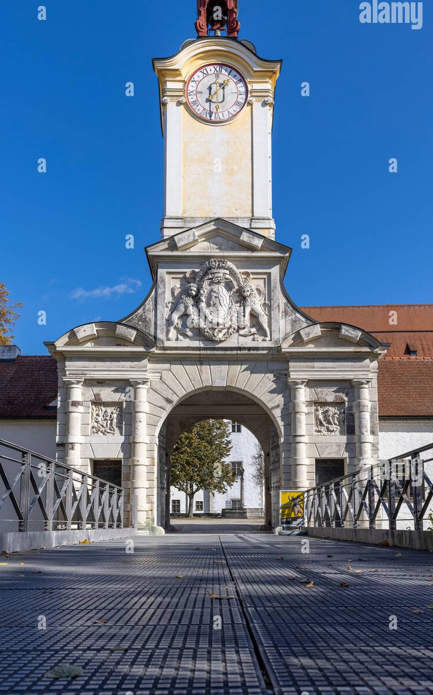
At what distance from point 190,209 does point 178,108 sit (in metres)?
3.81

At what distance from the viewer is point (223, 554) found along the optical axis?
311 inches

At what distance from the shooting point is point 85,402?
23687 millimetres

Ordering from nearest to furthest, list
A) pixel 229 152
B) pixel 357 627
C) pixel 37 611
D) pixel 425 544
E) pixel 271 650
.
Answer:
pixel 271 650
pixel 357 627
pixel 37 611
pixel 425 544
pixel 229 152

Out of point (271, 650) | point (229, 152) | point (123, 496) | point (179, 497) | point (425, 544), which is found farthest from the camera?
point (179, 497)

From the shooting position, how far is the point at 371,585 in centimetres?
427

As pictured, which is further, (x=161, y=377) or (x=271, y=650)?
(x=161, y=377)

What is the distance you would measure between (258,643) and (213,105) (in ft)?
87.7

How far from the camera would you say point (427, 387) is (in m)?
27.0

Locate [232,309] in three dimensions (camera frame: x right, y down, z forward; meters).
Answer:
(0.51, -1.21, 23.92)

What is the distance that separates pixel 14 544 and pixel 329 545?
4.47 metres

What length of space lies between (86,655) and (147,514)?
21.3 meters

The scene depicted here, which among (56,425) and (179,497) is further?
(179,497)

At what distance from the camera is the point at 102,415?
23812 mm

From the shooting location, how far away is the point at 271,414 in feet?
78.4

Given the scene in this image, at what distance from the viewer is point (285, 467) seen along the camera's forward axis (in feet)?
77.4

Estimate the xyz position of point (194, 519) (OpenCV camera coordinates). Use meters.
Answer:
(-1.55, 12.12, 53.56)

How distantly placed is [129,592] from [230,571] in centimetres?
150

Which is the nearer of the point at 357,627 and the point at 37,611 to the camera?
the point at 357,627

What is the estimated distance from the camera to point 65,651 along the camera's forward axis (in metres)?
2.35

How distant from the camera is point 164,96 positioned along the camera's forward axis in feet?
89.6

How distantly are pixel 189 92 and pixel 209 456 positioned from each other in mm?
28236

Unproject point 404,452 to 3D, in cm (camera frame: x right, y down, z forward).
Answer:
(624, 348, 2524)
